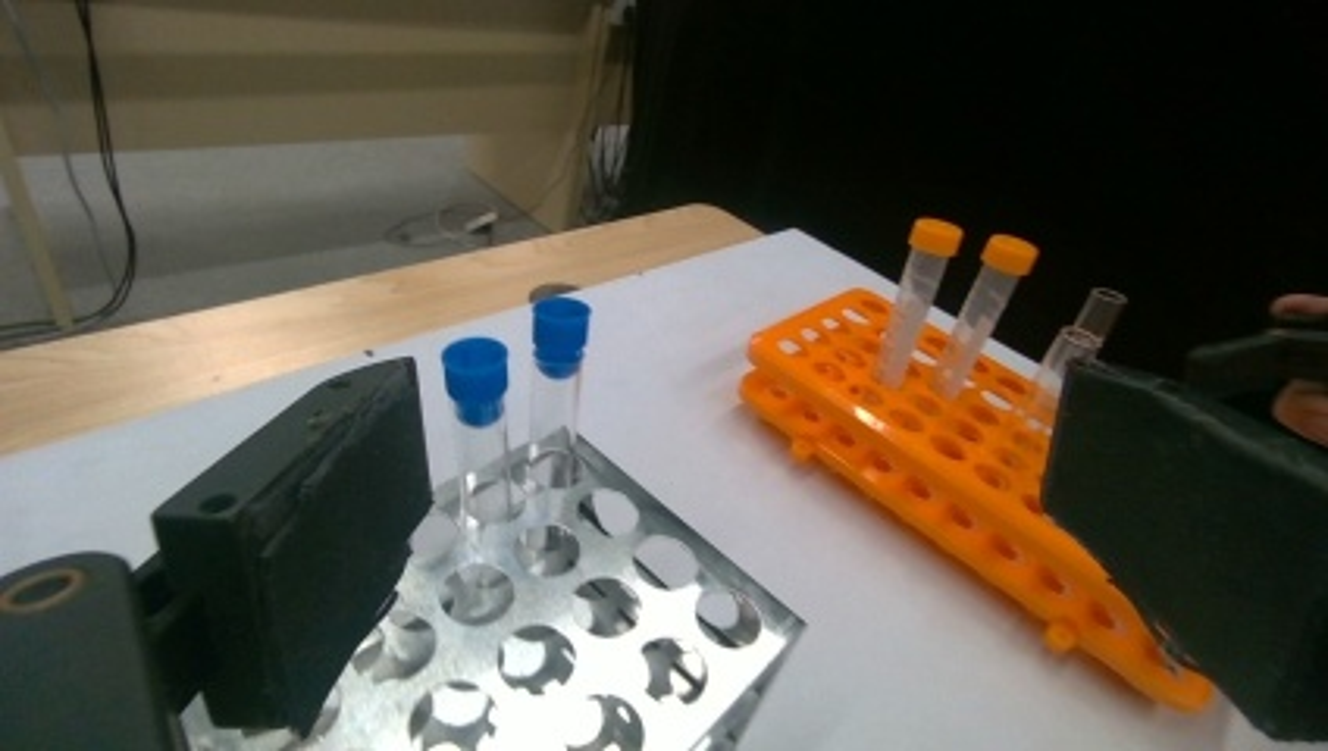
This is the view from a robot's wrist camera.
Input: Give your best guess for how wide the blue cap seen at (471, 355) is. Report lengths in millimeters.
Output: 14 millimetres
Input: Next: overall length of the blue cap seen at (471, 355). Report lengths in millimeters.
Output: 23 millimetres
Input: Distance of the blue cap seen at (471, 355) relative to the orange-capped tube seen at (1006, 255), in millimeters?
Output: 249 millimetres
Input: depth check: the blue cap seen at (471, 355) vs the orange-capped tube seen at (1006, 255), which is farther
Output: the orange-capped tube
